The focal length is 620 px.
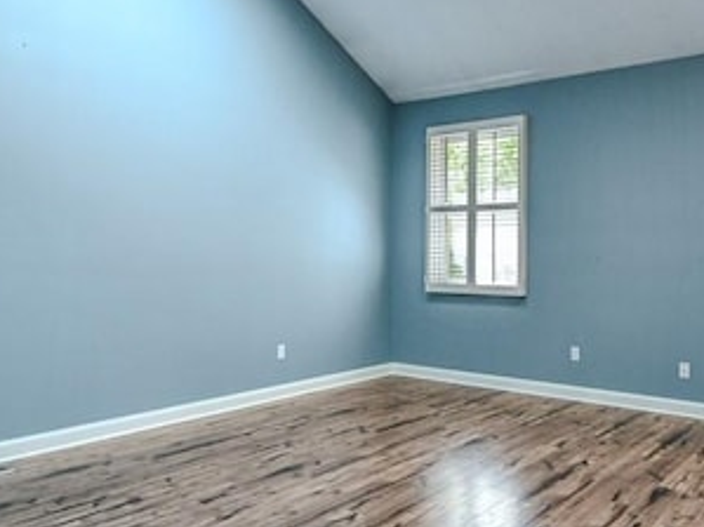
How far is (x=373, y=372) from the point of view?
6088 millimetres

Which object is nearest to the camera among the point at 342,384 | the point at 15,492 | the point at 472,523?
the point at 472,523

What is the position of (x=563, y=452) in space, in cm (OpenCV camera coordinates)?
(129, 114, 363)

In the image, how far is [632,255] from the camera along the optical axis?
4.69m

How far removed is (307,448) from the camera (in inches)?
155

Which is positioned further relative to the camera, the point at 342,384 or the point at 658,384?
the point at 342,384

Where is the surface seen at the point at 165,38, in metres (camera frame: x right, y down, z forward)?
(-1.26, -1.58, 4.60)

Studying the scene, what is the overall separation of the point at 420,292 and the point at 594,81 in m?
2.53

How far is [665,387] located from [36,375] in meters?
4.26

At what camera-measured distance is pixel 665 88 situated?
4.50 m

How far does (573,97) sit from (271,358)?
3329mm

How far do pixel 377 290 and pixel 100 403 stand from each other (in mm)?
2707

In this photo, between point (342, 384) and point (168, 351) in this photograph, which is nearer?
point (168, 351)

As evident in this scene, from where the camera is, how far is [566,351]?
5078 mm

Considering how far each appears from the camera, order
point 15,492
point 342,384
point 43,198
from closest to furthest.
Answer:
1. point 15,492
2. point 43,198
3. point 342,384

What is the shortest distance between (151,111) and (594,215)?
135 inches

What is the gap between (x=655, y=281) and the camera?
4.55m

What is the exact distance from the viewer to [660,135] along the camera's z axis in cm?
453

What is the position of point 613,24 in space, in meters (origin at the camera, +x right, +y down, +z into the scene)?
(1.96, -1.78, 4.38)

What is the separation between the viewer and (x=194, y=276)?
480 centimetres

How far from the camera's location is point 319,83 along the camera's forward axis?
18.4 feet

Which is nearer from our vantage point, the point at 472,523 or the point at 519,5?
the point at 472,523

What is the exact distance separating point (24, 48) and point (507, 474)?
371cm
